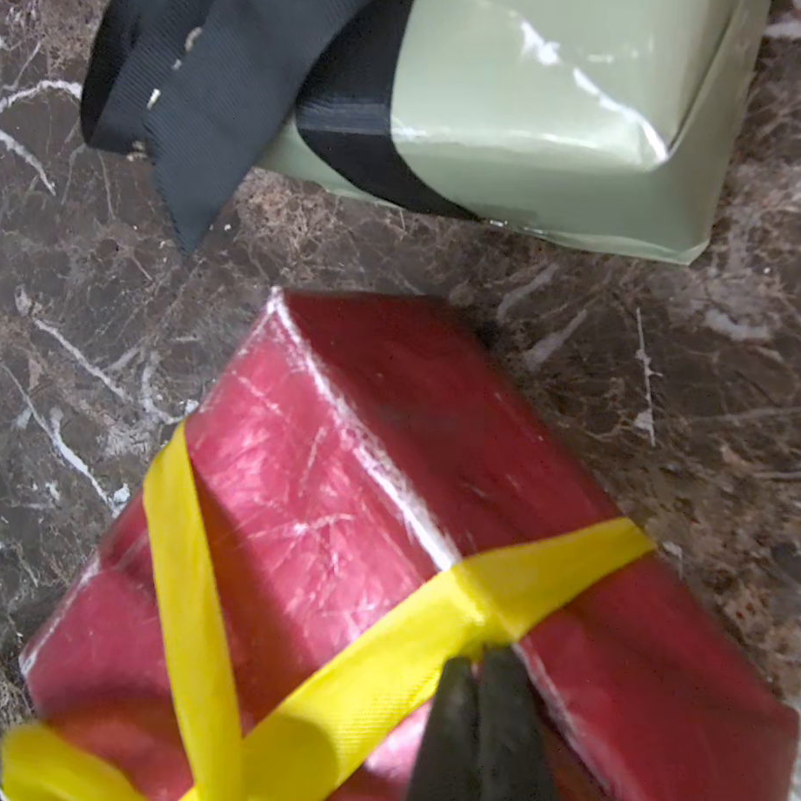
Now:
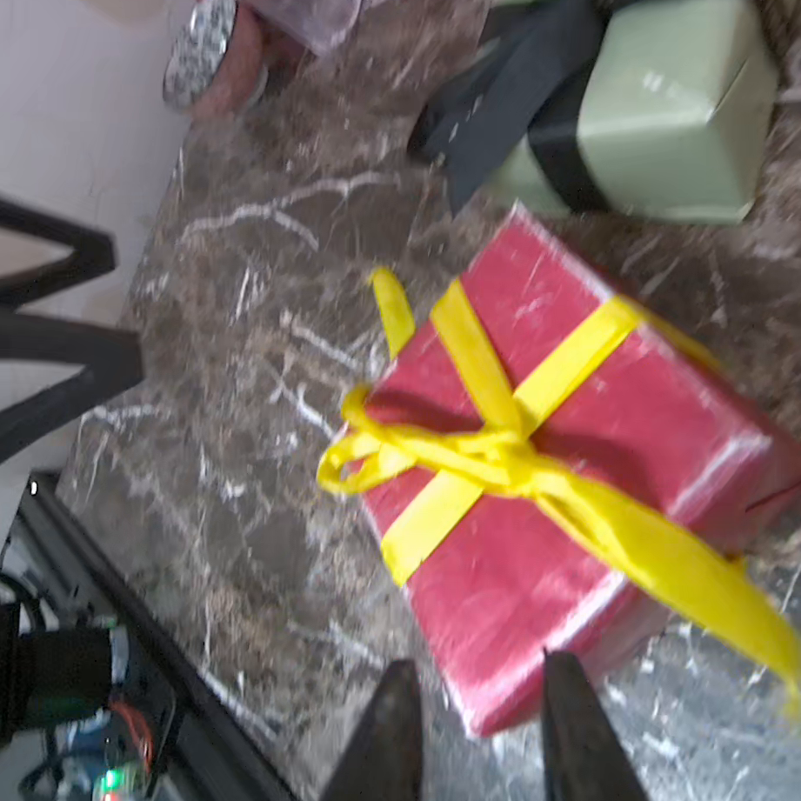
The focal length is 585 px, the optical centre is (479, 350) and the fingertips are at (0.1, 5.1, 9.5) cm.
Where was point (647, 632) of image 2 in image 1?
out of view
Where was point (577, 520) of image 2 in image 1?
out of view
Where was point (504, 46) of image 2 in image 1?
out of view
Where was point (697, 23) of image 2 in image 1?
out of view
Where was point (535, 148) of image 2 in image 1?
[315, 143]
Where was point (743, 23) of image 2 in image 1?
out of view
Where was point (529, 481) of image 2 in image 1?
out of view
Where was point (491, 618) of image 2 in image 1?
out of view
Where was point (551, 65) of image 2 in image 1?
out of view
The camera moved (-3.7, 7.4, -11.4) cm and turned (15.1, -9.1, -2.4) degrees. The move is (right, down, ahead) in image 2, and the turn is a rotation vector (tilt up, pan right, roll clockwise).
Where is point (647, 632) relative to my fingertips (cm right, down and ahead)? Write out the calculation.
Same point in image 1: out of view, so can't triangulate
Depth by eye ≈ 21.8 cm
Right of the camera ≈ 6.3 cm
Down from the camera ≈ 9.8 cm
Offset = (right, down, depth) - fingertips = (6.3, 9.8, 21.8) - (0.1, 5.1, 9.5) = (6.2, 4.7, 12.3) cm
Between the fingers? no
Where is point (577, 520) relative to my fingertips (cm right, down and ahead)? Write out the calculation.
Same point in image 1: out of view, so can't triangulate
Depth by eye ≈ 17.5 cm
Right of the camera ≈ 2.9 cm
Down from the camera ≈ 4.7 cm
Offset = (right, down, depth) - fingertips = (2.9, 4.7, 17.5) - (0.1, 5.1, 9.5) = (2.8, -0.4, 8.0) cm
Between the fingers? no
